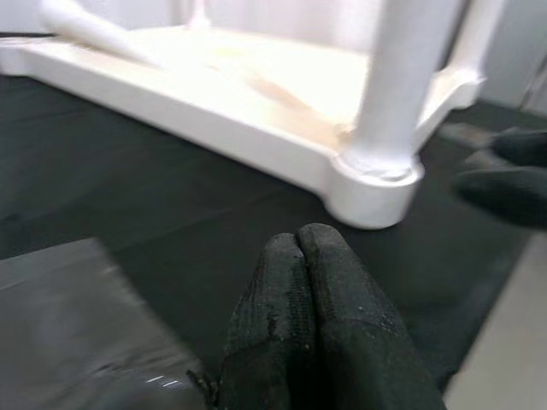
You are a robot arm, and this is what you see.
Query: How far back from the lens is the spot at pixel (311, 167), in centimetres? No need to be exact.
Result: 26
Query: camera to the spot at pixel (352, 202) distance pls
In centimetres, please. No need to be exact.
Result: 23
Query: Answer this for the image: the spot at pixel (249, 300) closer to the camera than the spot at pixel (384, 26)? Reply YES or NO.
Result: YES
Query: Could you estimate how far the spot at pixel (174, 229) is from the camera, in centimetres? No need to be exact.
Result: 23
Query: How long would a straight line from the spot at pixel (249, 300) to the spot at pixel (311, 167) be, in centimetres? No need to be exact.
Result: 20
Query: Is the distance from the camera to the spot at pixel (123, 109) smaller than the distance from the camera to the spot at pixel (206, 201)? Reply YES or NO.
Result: NO
